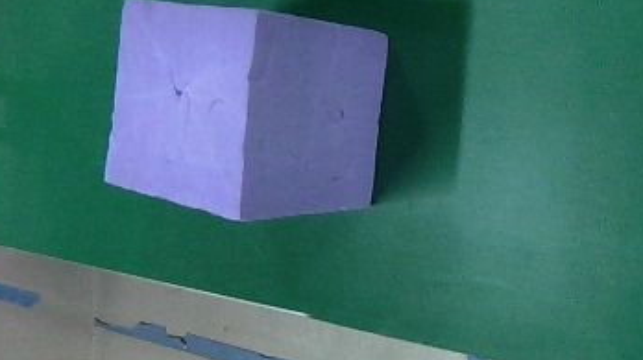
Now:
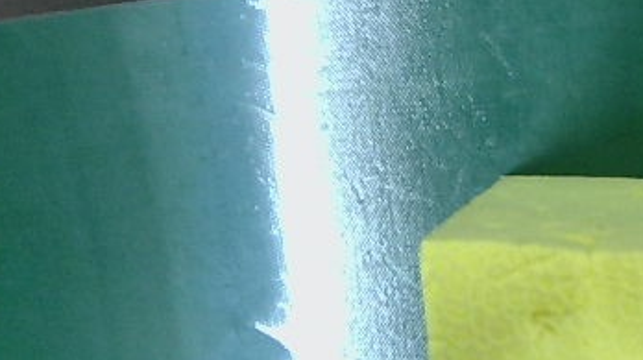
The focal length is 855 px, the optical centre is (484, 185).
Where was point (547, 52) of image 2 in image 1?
out of view
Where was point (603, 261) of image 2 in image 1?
moved
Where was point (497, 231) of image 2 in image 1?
moved
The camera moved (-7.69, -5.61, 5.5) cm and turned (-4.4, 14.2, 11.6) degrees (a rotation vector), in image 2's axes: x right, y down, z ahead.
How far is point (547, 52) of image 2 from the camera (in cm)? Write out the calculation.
Match in image 1: out of view, so can't triangulate
Depth by eye ≈ 18.8 cm
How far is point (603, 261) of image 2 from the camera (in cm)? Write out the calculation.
Match in image 1: it moved, so can't triangulate
Depth by eye ≈ 13.7 cm
